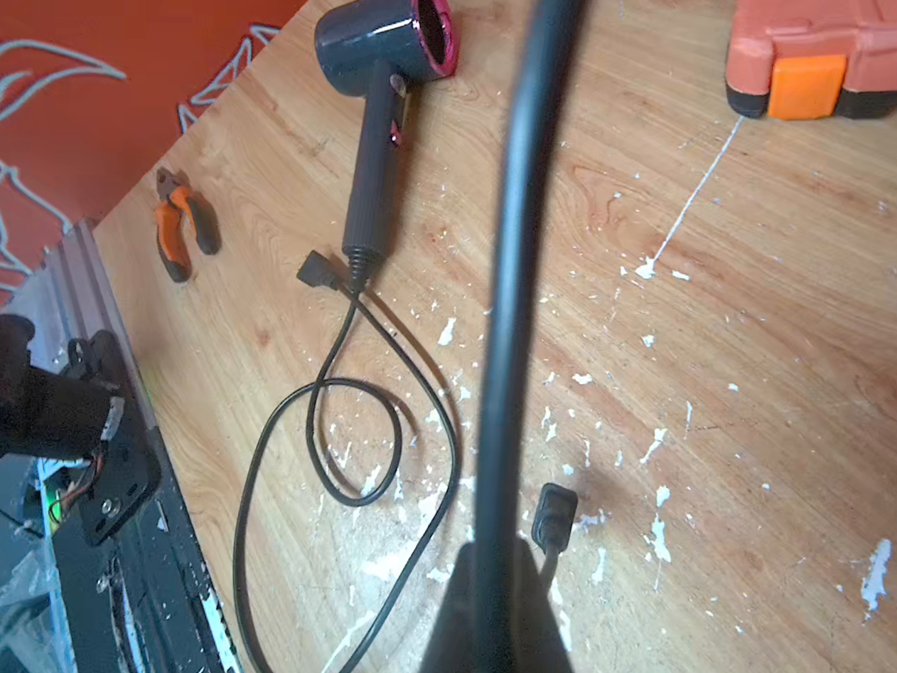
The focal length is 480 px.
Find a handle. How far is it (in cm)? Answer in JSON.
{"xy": [384, 114], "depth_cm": 39.9}
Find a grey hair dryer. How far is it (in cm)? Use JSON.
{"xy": [384, 40], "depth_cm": 40.2}
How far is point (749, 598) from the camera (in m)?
0.222
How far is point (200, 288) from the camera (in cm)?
46.6
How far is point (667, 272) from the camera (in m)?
0.297
